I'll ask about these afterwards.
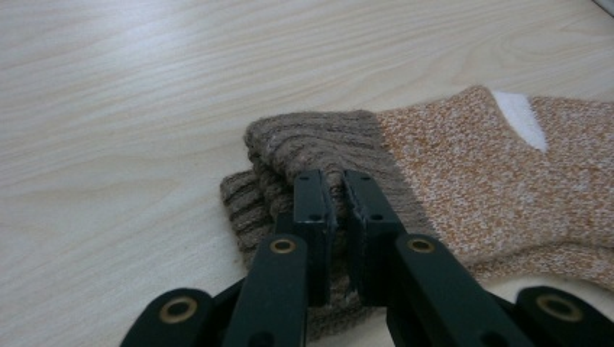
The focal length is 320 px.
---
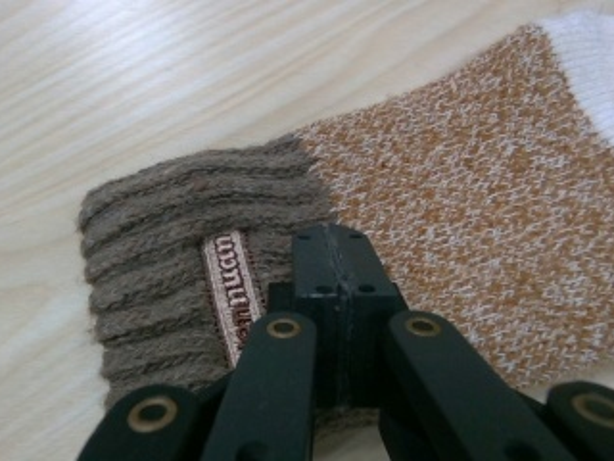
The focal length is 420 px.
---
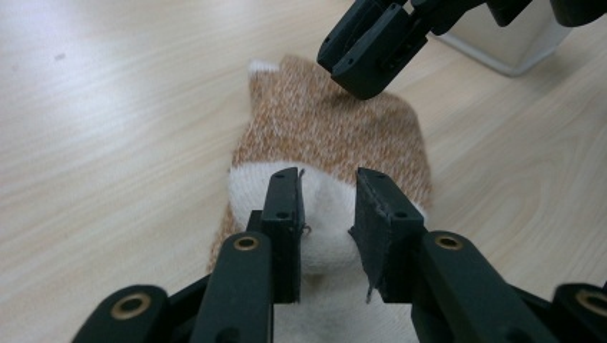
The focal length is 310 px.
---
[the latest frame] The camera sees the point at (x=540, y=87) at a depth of thirty-one centimetres.
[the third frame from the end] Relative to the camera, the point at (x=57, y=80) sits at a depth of seventeen centimetres.
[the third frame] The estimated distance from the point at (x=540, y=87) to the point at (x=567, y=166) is eleven centimetres.
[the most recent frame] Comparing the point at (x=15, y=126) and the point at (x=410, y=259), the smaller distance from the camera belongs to the point at (x=410, y=259).
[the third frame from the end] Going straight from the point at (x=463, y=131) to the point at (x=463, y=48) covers eleven centimetres.
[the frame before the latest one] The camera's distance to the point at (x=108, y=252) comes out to ten centimetres.
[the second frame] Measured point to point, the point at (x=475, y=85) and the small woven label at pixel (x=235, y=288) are eleven centimetres apart.
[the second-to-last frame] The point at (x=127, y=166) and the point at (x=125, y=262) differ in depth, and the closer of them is the point at (x=125, y=262).
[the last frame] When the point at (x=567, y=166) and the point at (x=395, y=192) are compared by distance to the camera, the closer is the point at (x=395, y=192).
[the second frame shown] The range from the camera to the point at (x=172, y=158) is fourteen centimetres.
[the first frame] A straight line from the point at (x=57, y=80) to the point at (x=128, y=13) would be seven centimetres long.
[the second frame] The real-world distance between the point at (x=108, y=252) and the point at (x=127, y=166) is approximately four centimetres.
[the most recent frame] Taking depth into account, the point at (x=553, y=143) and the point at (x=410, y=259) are twenty-six centimetres apart.
